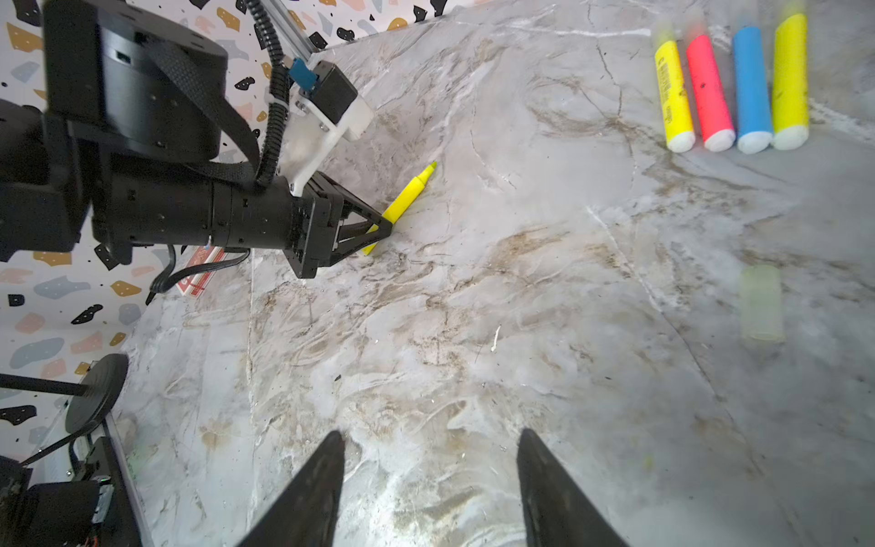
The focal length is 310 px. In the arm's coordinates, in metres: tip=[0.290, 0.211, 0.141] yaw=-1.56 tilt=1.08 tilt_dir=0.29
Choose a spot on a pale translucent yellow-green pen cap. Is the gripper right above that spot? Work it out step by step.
Pale translucent yellow-green pen cap: pixel (761, 303)
Where the gripper would land: (522, 457)
Gap right in the image ≈ 0.141 m
Gap up in the image ≈ 0.064 m
Image right, in the arm's axes = (cos(yaw), sin(yaw)) = (cos(-1.56), sin(-1.56)) = (0.011, -1.000)
Image up, in the arm's axes = (-sin(yaw), cos(yaw)) = (1.000, 0.011)
Move = gap right × image right + gap up × image up = 0.141 × (0.011, -1.000) + 0.064 × (1.000, 0.011) = (0.066, -0.140) m
Target = tip + move = (0.290, 0.211) + (0.066, -0.140) = (0.356, 0.071) m
Length of the move = √(0.066² + (-0.140)²) = 0.155 m
Lined up (within 0.02 m)? 0.155 ≥ 0.02, so no
